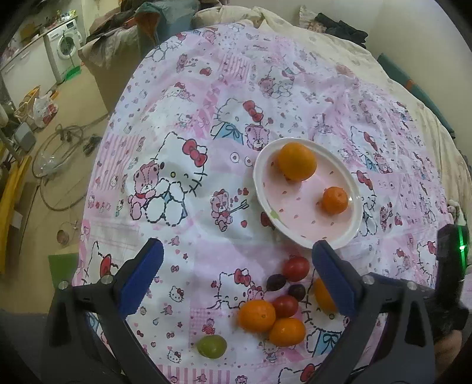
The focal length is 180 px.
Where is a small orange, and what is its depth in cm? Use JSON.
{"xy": [256, 315], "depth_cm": 15.8}
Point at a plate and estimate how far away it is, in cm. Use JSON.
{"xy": [291, 204], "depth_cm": 26.5}
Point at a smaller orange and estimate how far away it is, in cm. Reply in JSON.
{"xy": [335, 201], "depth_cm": 25.0}
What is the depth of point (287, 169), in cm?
26.0
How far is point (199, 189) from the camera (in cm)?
23.4
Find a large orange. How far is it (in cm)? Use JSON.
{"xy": [295, 160], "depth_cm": 25.2}
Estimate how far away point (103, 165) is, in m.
0.25
